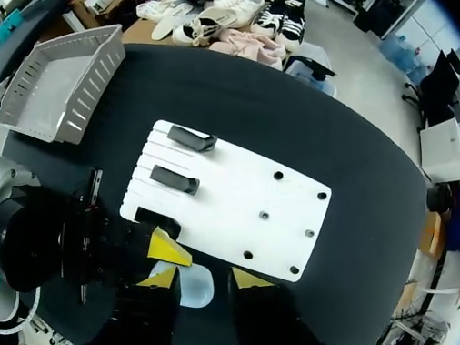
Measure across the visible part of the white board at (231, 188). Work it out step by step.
Actual size ~ 15.7 cm
Endpoints: (205, 252), (247, 151)
Size in the image = sqrt((247 - 205)**2 + (252 - 151)**2) = 109 px
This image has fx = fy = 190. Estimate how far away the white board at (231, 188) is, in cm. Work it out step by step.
Distance = focal length * actual size / size in the image = 190 * 15.7 / 109 = 27.4 cm
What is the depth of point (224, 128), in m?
0.28
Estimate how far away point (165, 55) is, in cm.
29.0
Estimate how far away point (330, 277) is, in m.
0.26
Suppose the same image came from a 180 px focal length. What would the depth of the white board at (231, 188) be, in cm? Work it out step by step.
Distance = focal length * actual size / size in the image = 180 * 15.7 / 109 = 25.9 cm
